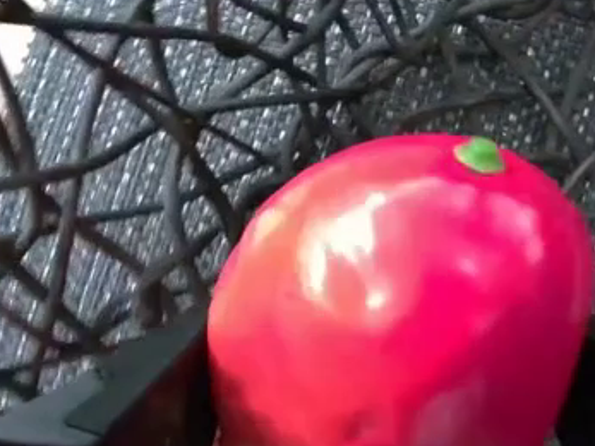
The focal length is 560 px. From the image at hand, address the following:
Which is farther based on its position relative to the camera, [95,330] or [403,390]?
[95,330]

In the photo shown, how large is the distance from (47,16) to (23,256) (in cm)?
7.4

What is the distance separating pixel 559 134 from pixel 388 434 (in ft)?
0.390

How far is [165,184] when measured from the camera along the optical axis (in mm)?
170

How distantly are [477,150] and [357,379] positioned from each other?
0.035 m

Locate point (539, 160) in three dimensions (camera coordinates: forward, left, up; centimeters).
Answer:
(15.4, -7.0, 1.8)

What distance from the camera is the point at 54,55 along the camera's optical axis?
0.176 meters

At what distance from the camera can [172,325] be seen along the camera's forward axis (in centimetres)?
8.9

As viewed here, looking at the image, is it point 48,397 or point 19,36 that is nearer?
point 48,397

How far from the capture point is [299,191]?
0.078 meters

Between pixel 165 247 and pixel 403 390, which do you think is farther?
pixel 165 247

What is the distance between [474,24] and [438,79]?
0.019 metres

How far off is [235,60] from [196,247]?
0.188ft

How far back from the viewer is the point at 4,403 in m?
0.066

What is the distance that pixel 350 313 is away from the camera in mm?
69

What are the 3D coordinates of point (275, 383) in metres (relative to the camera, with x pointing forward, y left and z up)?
(0.077, 0.003, -0.022)

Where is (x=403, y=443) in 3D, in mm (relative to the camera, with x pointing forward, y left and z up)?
(70, -14, -28)

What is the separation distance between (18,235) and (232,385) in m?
0.120

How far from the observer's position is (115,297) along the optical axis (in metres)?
0.169

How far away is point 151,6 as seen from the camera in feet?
0.570

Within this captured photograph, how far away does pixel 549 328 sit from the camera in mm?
70
